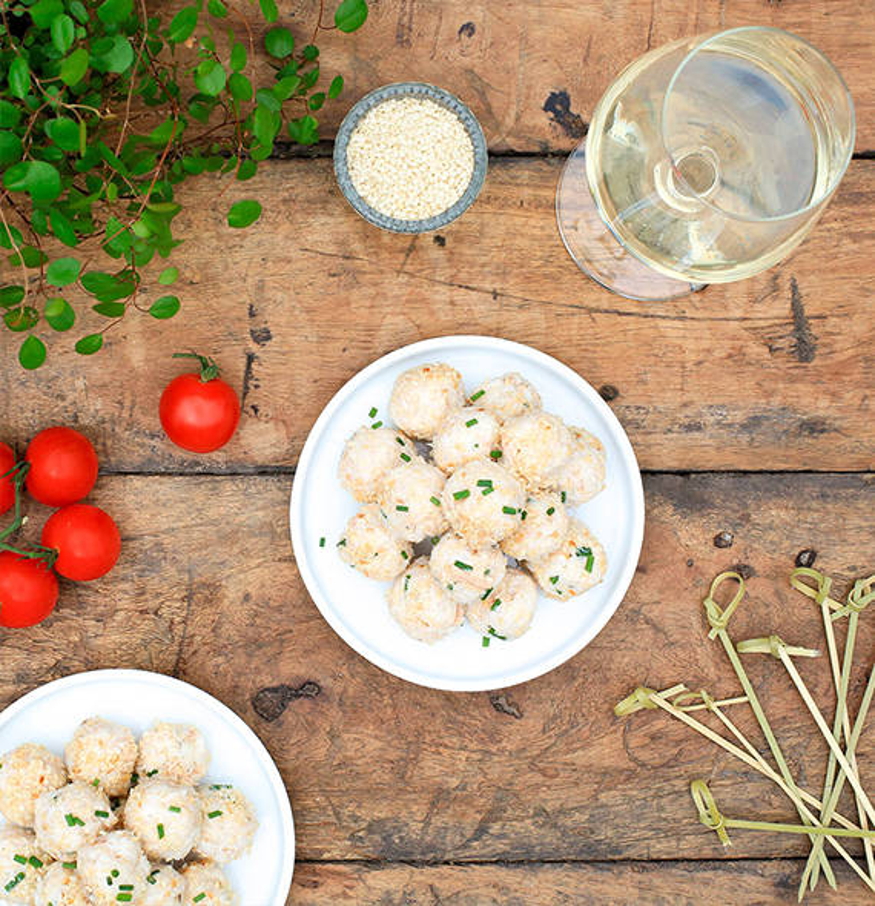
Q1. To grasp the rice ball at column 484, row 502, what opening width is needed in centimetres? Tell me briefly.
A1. Probably around 3.2 cm.

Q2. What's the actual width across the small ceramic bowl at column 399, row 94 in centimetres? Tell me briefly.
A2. That'd be about 6.1 cm.

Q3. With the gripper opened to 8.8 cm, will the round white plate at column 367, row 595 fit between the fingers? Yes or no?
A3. no

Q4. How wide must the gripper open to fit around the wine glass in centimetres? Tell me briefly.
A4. Roughly 8.9 cm.

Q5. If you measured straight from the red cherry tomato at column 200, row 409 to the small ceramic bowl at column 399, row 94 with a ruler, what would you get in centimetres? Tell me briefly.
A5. Roughly 15.0 cm.

